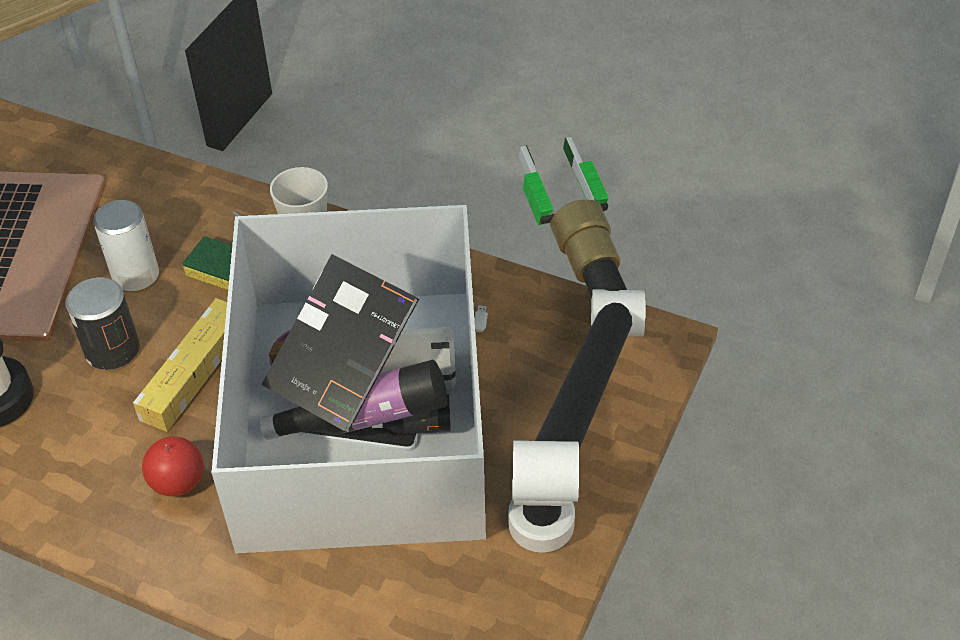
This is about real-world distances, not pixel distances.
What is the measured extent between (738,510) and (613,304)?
0.93 meters

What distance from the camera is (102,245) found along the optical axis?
1828mm

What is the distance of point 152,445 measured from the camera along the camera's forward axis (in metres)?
1.64

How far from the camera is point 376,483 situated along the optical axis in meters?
1.51

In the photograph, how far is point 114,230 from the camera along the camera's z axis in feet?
5.89

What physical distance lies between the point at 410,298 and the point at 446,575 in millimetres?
331

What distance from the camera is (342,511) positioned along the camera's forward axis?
1.55m

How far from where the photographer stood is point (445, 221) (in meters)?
1.76

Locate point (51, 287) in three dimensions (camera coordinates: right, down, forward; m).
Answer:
(-0.599, -0.045, 1.880)

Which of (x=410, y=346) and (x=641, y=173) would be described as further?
(x=641, y=173)

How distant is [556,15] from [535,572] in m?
2.19

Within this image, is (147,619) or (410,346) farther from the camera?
(147,619)

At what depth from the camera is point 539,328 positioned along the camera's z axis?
1832mm

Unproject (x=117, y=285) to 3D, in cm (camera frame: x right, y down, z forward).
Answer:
(-47.1, -4.5, 174.7)

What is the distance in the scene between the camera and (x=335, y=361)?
1.63m

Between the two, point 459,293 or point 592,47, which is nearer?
point 459,293

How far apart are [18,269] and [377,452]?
611 mm
